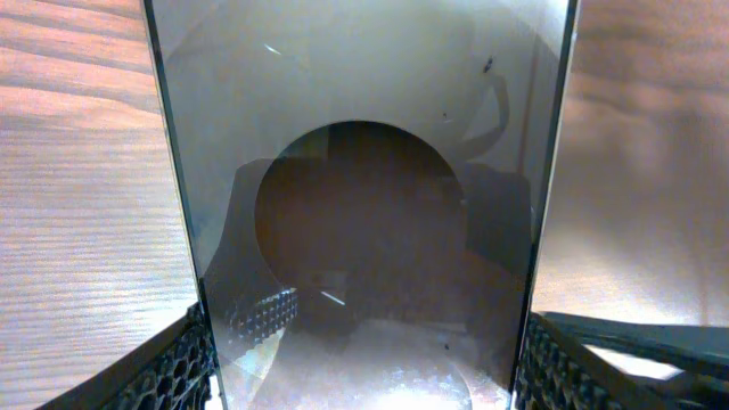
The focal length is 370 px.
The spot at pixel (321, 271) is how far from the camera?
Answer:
Measured from the camera, the spot at pixel (321, 271) is 8.9 cm away.
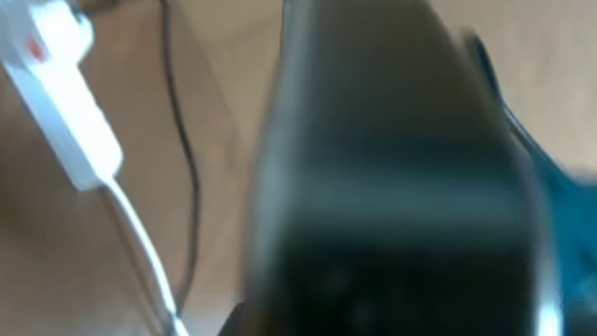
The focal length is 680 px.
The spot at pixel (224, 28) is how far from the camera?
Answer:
Measured from the camera, the spot at pixel (224, 28) is 94.1 cm away.
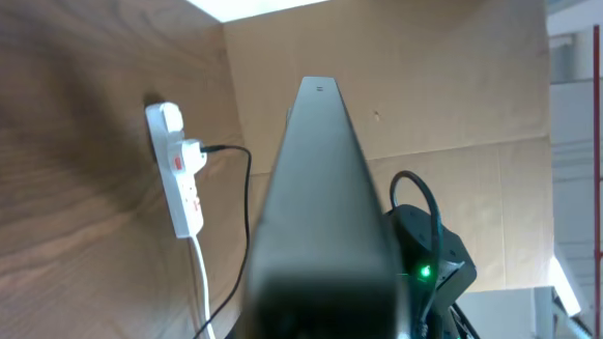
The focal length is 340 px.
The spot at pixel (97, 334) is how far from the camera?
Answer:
Measured from the camera, the spot at pixel (97, 334) is 34.7 cm away.
